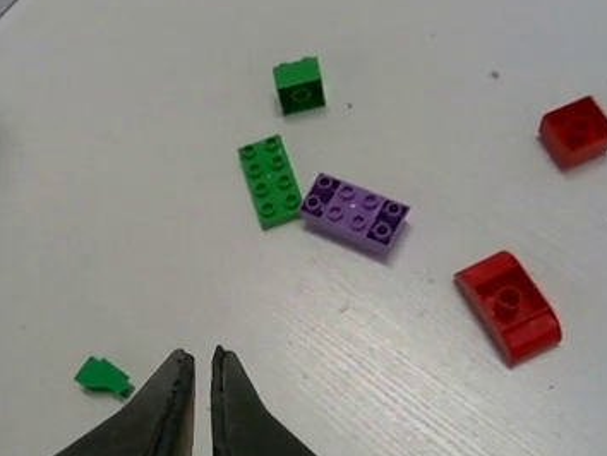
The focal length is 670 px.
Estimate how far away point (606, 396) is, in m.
0.37
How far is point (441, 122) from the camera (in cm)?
45.3
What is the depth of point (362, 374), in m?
0.40
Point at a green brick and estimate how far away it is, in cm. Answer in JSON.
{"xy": [263, 160], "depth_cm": 46.2}
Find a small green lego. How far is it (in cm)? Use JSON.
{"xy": [297, 79], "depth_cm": 45.5}
